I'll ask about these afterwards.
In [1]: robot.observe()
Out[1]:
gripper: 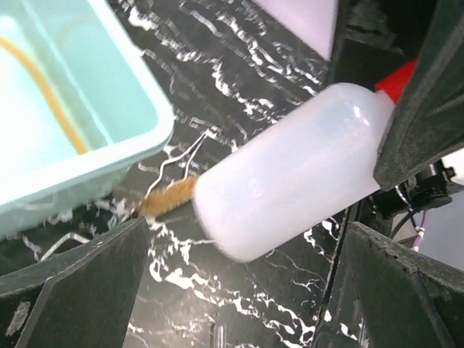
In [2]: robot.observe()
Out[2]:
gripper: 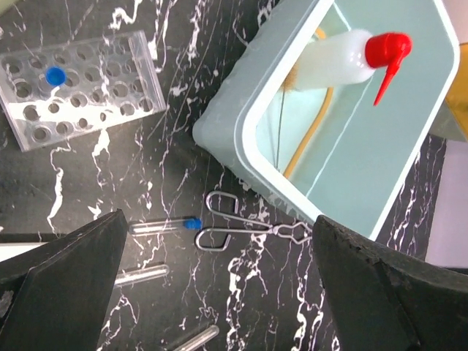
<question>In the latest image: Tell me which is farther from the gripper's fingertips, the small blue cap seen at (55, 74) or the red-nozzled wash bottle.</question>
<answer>the red-nozzled wash bottle</answer>
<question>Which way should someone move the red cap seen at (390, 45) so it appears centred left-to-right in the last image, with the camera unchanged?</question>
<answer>left</answer>
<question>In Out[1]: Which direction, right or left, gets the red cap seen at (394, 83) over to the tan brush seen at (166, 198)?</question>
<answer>left</answer>
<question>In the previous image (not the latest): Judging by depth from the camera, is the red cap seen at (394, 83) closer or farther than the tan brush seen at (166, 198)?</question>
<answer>closer</answer>
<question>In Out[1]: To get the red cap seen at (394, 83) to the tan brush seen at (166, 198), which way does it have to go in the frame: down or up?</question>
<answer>down</answer>
